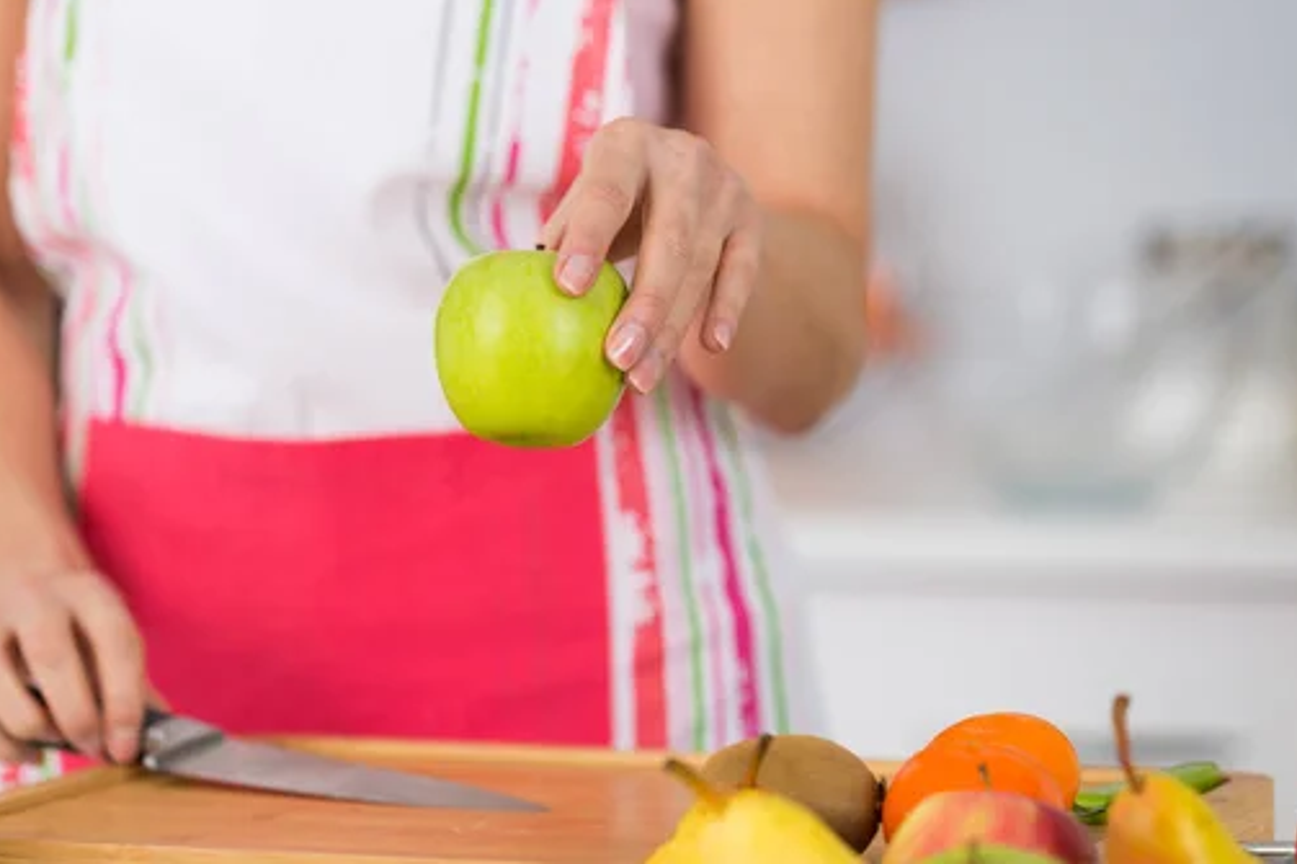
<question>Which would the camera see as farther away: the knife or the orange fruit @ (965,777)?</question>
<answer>knife</answer>
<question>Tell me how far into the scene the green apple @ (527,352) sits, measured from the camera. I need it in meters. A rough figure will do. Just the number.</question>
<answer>1.4</answer>
